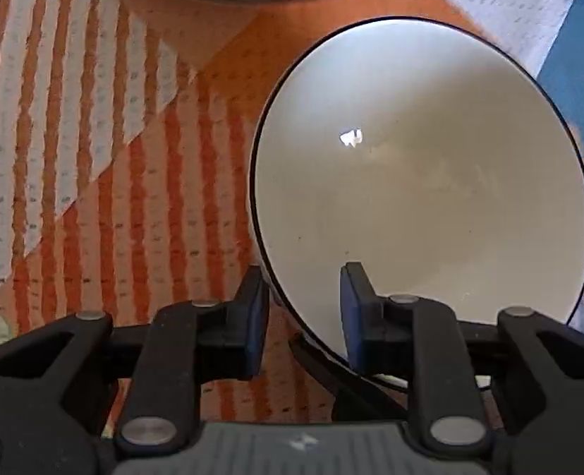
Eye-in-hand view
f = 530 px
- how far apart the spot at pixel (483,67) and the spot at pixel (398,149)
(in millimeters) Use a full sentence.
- From the spot at pixel (483,67) to the spot at pixel (398,149) it is 41 mm.
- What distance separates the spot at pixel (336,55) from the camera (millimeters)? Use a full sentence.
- The estimated depth of the spot at pixel (336,55) from the camera is 151 mm.
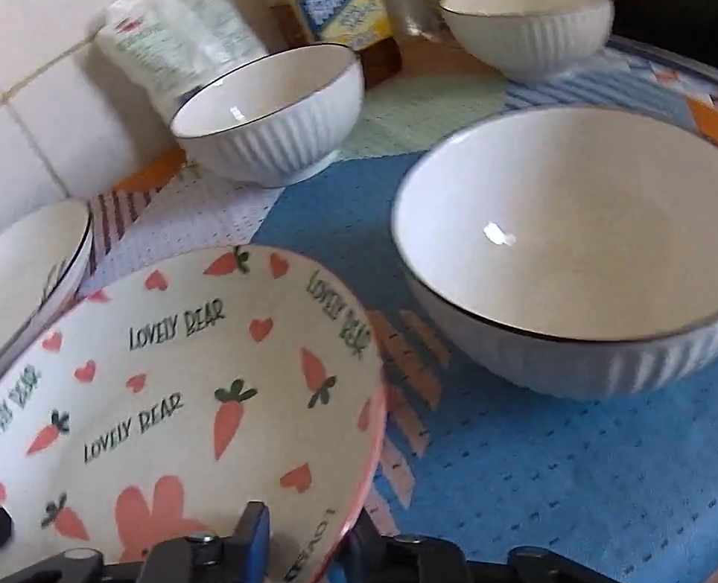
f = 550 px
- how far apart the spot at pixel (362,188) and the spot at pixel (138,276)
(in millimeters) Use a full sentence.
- From the spot at pixel (362,188) to the spot at pixel (138,276) it is 129 mm.
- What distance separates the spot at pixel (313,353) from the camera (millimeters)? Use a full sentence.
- The estimated depth of the spot at pixel (313,353) from the camera is 197 mm.
